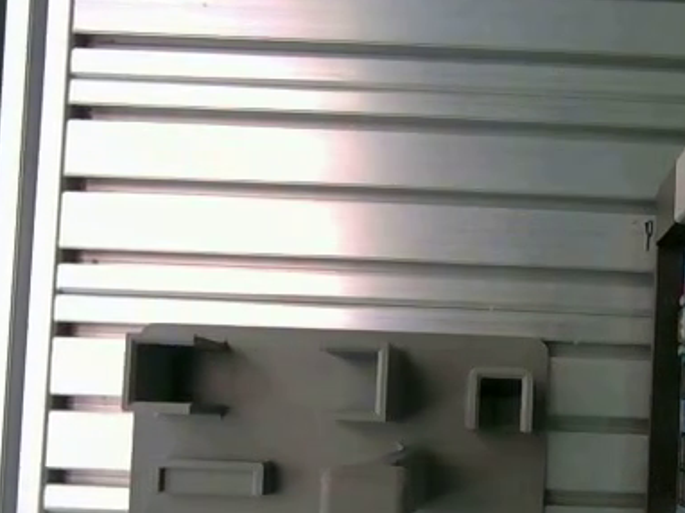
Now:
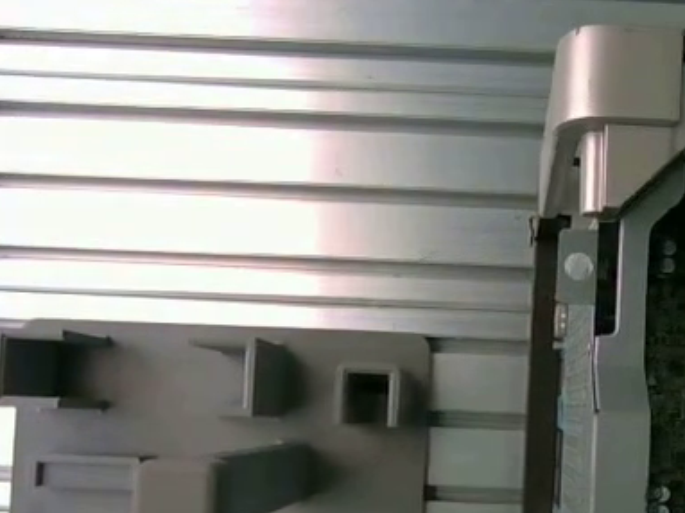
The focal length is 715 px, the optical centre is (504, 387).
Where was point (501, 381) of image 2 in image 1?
[614, 385]
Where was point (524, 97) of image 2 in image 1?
[637, 101]
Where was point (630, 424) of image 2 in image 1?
out of view
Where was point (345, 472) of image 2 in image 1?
[464, 477]
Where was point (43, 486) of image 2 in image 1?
[164, 492]
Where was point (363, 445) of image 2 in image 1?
[481, 450]
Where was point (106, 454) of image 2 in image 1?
[224, 460]
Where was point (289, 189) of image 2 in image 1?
[403, 193]
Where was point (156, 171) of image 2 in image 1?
[269, 175]
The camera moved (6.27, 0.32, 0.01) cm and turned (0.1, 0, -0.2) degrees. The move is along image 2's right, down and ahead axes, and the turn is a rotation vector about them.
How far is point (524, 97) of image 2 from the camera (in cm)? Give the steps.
Match in image 1: (637, 101)
Lens distortion: small
With the camera's turn undone = (637, 101) rotated by (-0.1, 0, 0.2) degrees = (638, 103)
Shift in x = 638 − 524 = 114 px
Pixels from centre = 638 − 504 = 134 px
Depth = (focal length × move right − pixels from centre × move ahead) / shift = (715 × 6.27 − 134 × 0.01) / 114 = (4483.05 − 1.34) / 114 = 4481.71 / 114 = 39.3 cm
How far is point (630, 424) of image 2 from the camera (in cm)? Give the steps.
Match in image 1: out of view, so can't triangulate
Depth by eye ≈ 21.2 cm
